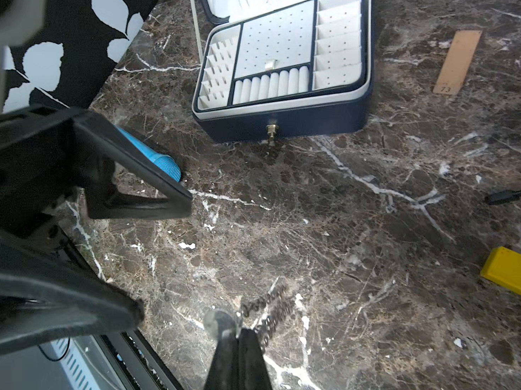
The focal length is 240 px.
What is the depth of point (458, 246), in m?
0.243
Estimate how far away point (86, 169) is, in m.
0.134
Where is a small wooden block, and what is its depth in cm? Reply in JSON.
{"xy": [464, 43], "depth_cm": 28.3}
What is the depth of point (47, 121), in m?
0.121
